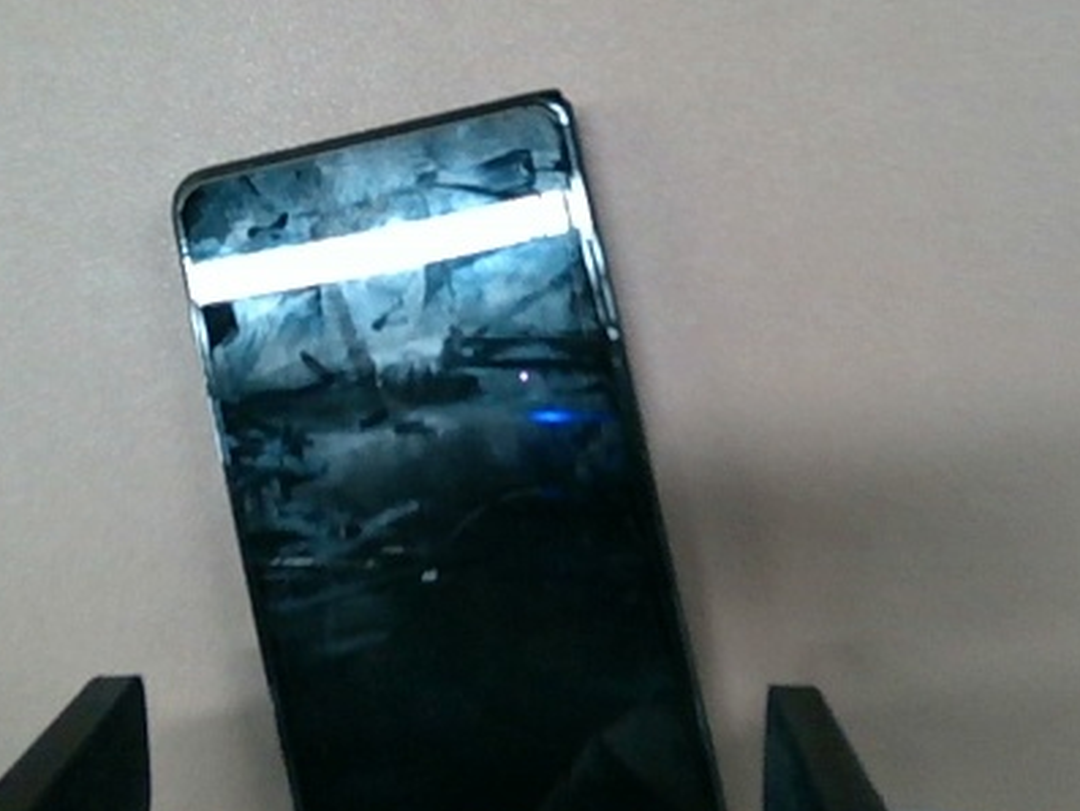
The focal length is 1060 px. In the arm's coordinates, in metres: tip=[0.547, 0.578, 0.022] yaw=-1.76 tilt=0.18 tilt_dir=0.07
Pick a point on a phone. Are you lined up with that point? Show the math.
Phone: at (447, 542)
Where the gripper would land: (471, 693)
Error right in the picture ≈ -0.003 m
Error up in the picture ≈ 0.025 m
Picture right, in the arm's axes = (cos(yaw), sin(yaw)) = (cos(-1.76), sin(-1.76)) = (-0.188, -0.982)
Picture up, in the arm's axes = (-sin(yaw), cos(yaw)) = (0.982, -0.188)
Move = error right × picture right + error up × picture up = -0.003 × (-0.188, -0.982) + 0.025 × (0.982, -0.188) = (0.025, -0.002) m
Goal = tip + move = (0.547, 0.578) + (0.025, -0.002) = (0.572, 0.576) m
Distance to move = √(0.025² + (-0.002)²) = 0.025 m
Lined up (within 0.02 m)? 0.025 ≥ 0.02, so no
